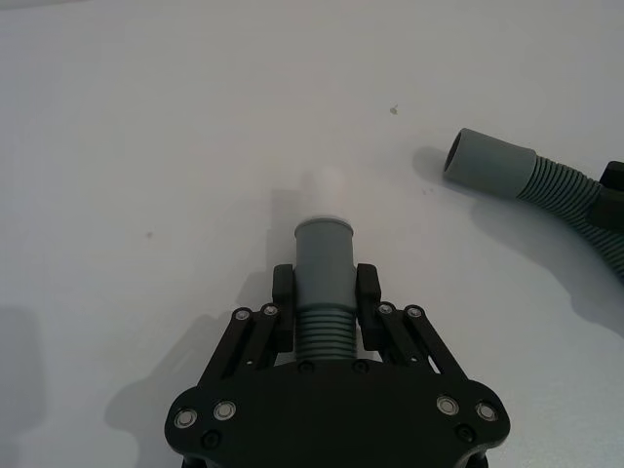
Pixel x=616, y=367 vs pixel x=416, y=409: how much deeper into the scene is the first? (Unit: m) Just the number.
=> 0.073
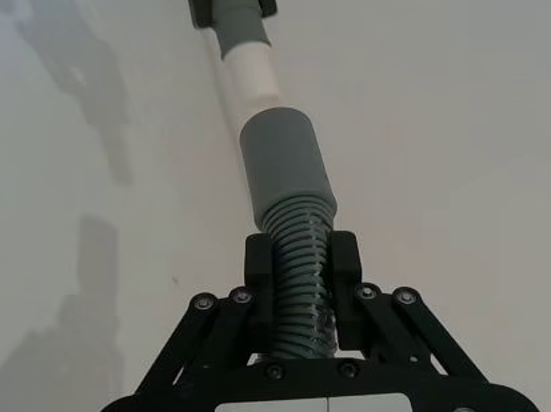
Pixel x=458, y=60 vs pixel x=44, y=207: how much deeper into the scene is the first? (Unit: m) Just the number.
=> 0.211
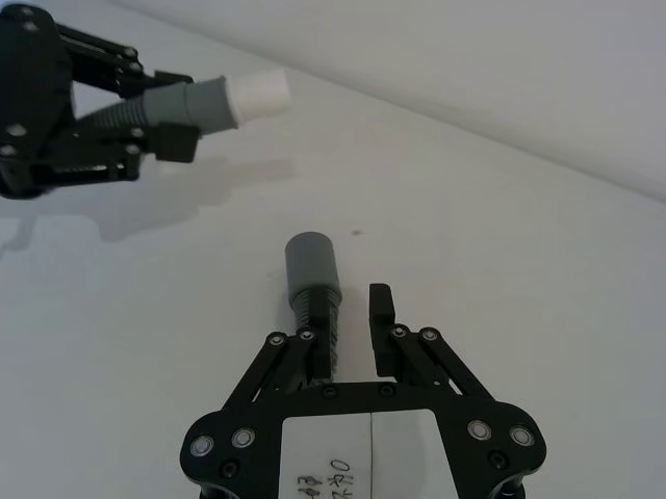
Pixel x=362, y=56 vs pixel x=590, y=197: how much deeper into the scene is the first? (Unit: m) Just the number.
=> 0.075
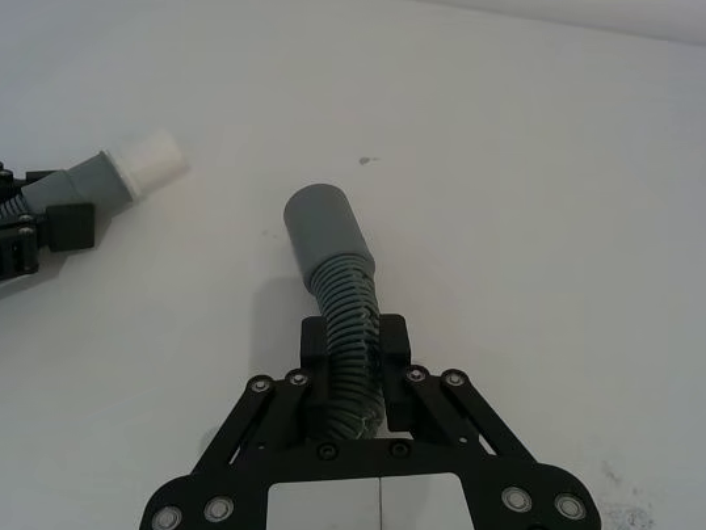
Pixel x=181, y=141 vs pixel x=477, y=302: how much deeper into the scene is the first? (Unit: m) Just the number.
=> 0.050
